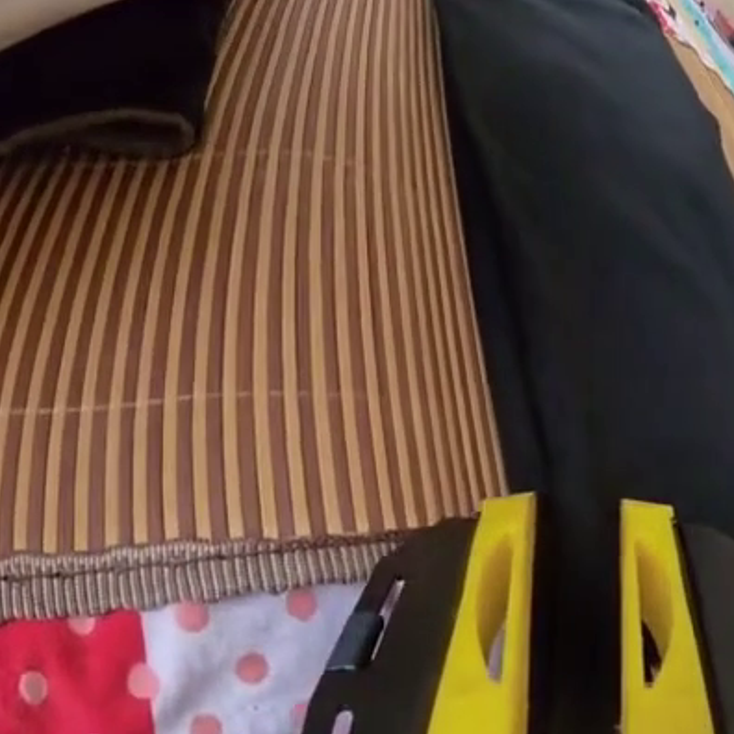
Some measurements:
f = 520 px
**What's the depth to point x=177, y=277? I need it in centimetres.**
Estimated at 18.4 cm.

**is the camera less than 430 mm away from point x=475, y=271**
Yes.

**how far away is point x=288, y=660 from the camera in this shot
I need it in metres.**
0.138 m from the camera.

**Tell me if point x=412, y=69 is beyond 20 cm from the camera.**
Yes.

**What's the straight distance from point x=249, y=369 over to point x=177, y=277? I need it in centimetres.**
Approximately 4.3 cm.

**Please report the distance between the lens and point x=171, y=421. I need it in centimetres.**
Close to 15.9 cm.

